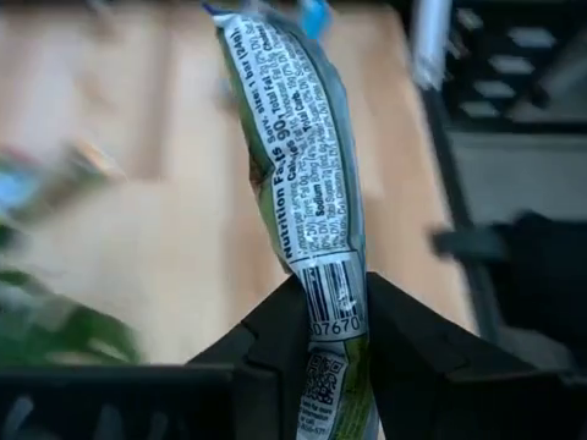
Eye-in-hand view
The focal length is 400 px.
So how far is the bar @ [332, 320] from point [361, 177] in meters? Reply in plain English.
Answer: The straight-line distance between the bar @ [332, 320] and point [361, 177] is 0.259 m.
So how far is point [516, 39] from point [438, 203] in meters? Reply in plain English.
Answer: The straight-line distance between point [516, 39] and point [438, 203] is 0.276 m.
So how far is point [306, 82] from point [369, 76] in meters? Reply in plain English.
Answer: The straight-line distance between point [306, 82] and point [369, 76] is 0.314 m.
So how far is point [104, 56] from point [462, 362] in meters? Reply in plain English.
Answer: The straight-line distance between point [104, 56] and point [462, 362] is 0.408 m.
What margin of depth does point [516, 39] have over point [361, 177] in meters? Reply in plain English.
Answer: The additional distance from the camera to point [516, 39], beyond point [361, 177], is 0.124 m.
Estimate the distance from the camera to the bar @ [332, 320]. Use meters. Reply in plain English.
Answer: The bar @ [332, 320] appears at a camera distance of 0.088 m.
